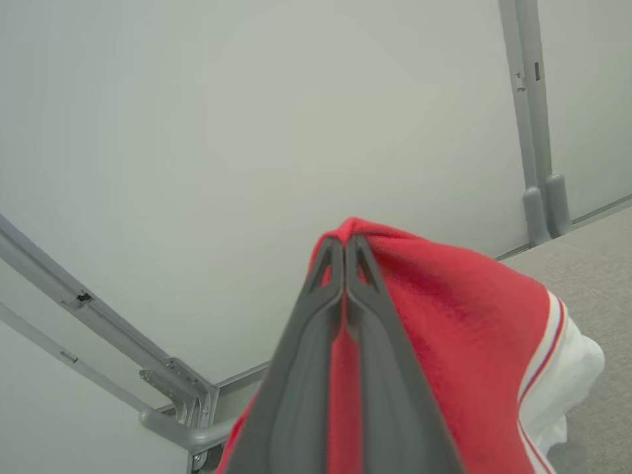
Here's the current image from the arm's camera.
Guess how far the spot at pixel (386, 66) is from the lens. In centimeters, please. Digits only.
48.1

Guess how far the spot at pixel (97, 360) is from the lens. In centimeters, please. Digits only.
67.0

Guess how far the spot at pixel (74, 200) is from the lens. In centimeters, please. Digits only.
50.8

